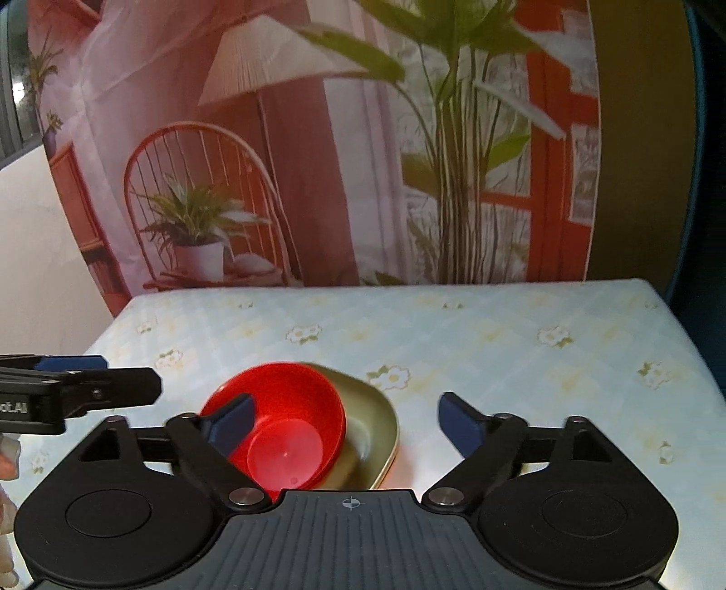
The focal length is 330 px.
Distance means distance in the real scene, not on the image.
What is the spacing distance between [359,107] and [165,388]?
18.06 inches

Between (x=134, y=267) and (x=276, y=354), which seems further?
(x=134, y=267)

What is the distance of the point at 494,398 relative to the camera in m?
0.296

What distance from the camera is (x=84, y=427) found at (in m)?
0.338

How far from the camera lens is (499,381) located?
313mm

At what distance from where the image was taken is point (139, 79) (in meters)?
0.431

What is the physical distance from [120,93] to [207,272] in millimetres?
446

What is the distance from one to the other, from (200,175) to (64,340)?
89.1cm

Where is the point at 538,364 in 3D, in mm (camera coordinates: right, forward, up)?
(202, 317, -49)

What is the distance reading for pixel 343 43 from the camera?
0.352 meters

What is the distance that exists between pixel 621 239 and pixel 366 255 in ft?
1.439

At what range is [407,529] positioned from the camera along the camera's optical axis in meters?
0.048

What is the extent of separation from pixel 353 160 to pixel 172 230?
16.41 inches

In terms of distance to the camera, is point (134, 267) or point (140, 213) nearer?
point (140, 213)

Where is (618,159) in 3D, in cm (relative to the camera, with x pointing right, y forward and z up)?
(39.2, 33.3, 22.9)

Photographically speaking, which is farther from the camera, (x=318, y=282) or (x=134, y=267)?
(x=134, y=267)

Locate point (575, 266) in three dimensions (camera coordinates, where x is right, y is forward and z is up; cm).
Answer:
(35.6, 44.3, 8.0)

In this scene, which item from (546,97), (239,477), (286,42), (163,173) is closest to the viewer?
(239,477)

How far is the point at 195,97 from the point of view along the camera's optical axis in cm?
44.3

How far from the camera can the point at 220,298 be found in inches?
21.80

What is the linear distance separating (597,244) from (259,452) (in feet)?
1.752

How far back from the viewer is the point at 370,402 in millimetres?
270

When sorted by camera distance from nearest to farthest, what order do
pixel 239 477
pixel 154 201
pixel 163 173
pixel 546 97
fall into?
pixel 239 477, pixel 546 97, pixel 163 173, pixel 154 201
